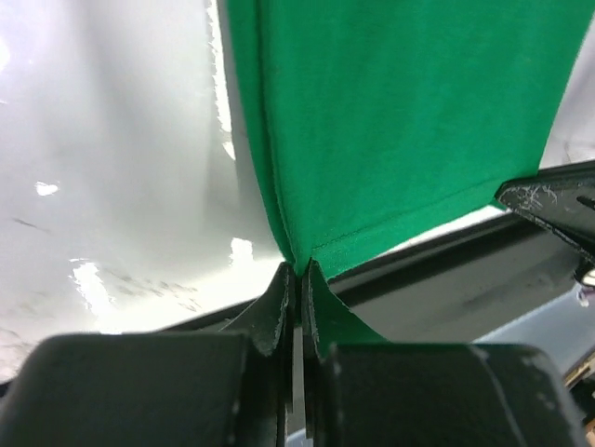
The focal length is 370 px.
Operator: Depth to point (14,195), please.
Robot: 4.0 inches
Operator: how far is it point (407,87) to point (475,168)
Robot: 2.8 inches
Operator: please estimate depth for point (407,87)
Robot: 5.4 inches
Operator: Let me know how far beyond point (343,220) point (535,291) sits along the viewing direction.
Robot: 7.1 inches
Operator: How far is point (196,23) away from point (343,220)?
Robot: 3.6 inches
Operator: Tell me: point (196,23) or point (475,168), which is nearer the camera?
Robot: Point (196,23)
